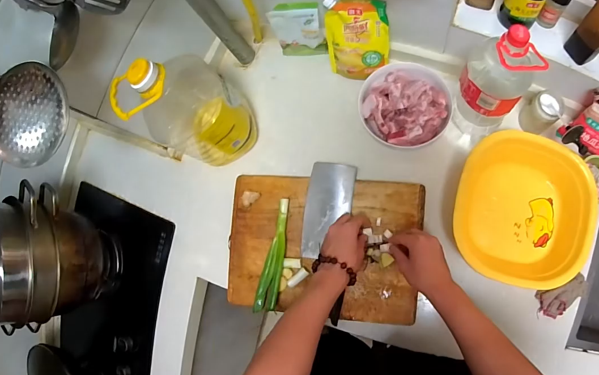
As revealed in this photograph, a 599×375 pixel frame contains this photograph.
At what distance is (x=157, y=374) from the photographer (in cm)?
79.0

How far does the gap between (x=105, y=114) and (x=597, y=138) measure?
37.60 inches

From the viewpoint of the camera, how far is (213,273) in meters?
0.770

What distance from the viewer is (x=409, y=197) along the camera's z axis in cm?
64.6

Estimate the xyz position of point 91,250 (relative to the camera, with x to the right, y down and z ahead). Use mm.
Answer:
(-519, 126, 732)

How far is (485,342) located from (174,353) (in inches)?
28.82

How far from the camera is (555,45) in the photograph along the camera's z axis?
48.6 cm

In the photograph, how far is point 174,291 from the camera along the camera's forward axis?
0.803 meters

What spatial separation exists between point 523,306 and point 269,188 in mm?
582

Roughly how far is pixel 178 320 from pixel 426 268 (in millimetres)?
611

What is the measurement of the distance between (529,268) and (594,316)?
433mm

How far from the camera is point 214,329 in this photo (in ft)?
3.109

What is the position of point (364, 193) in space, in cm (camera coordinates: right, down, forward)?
(12.7, 1.1, 67.4)

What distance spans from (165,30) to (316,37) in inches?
14.91

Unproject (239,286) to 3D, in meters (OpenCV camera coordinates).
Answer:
(-0.133, 0.203, 0.717)

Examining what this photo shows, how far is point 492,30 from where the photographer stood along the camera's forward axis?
0.515 meters

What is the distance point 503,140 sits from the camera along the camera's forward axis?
1.775 feet

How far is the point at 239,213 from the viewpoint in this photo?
0.739 m
